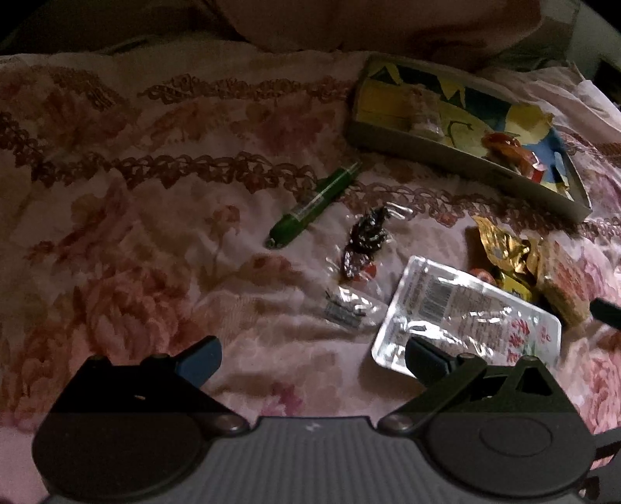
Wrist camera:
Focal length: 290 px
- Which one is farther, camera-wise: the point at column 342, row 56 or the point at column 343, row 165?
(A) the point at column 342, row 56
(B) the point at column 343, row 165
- (A) the point at column 342, row 56
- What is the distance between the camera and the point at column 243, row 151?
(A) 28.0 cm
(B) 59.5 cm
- (A) 28.0 cm
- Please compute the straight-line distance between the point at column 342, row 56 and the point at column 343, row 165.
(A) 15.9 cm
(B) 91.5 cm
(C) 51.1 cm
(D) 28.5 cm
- (D) 28.5 cm
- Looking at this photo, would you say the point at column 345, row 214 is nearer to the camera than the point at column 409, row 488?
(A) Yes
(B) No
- (B) No
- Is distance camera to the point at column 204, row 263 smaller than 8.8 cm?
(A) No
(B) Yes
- (A) No
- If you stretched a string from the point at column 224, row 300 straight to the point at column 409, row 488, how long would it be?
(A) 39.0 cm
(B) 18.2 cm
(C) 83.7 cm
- (B) 18.2 cm
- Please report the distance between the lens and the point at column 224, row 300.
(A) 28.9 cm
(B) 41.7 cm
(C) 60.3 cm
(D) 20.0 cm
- (D) 20.0 cm
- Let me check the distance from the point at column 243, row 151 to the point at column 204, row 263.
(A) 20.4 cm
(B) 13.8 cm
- (B) 13.8 cm
